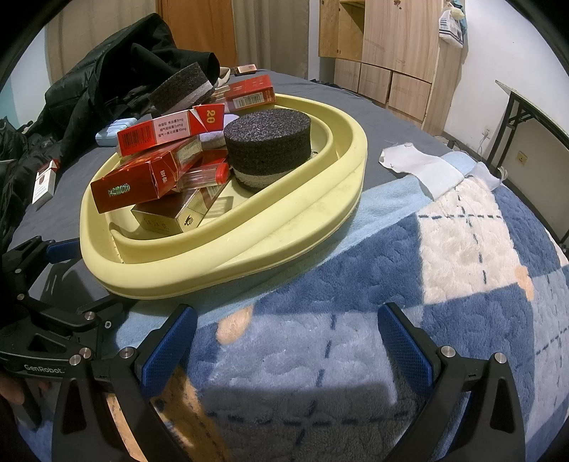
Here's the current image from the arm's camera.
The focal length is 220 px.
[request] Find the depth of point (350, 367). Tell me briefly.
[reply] Point (350, 367) lies at roughly 3.5 in from the camera.
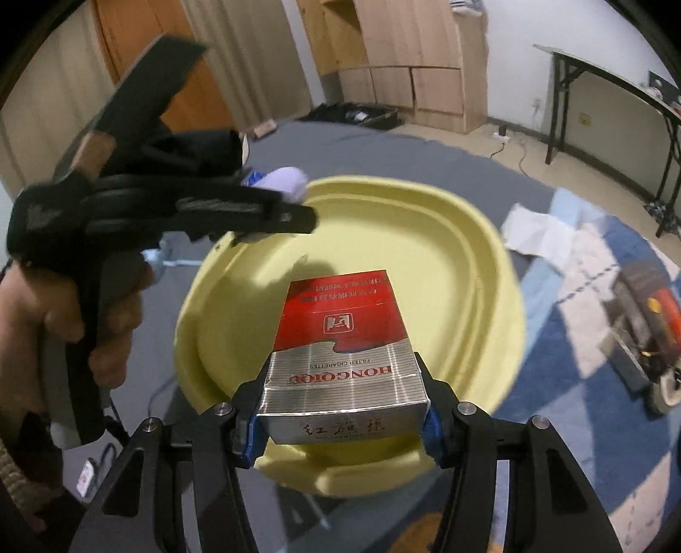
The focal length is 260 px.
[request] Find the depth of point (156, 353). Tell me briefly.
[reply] Point (156, 353) lies at roughly 10.1 in from the camera.
